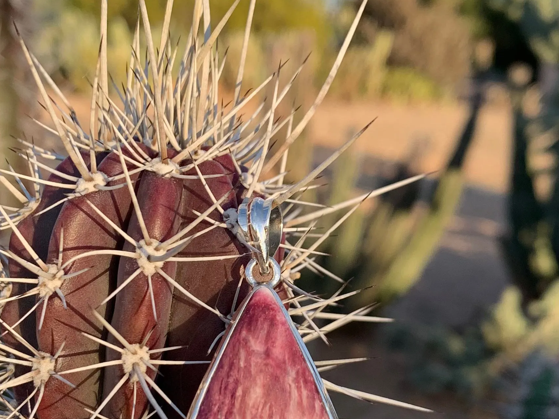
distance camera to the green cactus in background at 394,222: 4119 millimeters
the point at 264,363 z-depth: 1093 millimeters
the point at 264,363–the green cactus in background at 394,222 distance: 3099 millimeters
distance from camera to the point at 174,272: 1137 millimeters
